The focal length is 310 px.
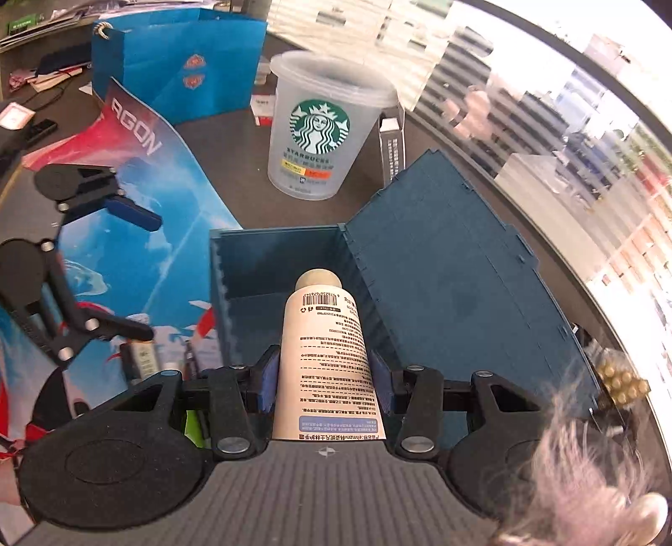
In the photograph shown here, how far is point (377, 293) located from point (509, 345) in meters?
0.101

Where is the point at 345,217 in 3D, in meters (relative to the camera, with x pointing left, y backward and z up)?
(-0.029, -0.425, 0.085)

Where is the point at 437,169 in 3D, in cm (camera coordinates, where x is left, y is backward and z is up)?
(-8.2, -20.6, 7.8)

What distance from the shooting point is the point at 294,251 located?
26.3cm

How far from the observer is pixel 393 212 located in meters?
0.227

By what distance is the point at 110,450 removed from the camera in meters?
0.046

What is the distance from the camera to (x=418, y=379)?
0.277ft

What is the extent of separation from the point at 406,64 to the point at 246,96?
32.55 inches

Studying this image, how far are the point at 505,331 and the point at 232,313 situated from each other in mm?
228

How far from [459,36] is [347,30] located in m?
0.572

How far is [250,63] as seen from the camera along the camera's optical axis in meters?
0.473

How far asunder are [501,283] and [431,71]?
1339mm

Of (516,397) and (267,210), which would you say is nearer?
(516,397)

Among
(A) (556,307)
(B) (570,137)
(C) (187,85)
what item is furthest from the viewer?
(B) (570,137)

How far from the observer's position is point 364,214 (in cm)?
24.6

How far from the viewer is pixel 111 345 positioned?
0.231m

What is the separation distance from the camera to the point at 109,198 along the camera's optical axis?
21.1 centimetres

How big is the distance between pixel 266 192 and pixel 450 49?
1.218 meters

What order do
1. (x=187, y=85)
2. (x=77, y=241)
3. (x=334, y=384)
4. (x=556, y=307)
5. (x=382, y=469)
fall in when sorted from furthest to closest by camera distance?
(x=187, y=85), (x=77, y=241), (x=556, y=307), (x=334, y=384), (x=382, y=469)

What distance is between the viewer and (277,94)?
1.088 feet

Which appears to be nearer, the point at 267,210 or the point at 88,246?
the point at 88,246

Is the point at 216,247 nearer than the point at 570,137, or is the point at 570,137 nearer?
the point at 216,247

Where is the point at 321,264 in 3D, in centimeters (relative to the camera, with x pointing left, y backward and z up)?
(0.2, -28.7, 1.3)
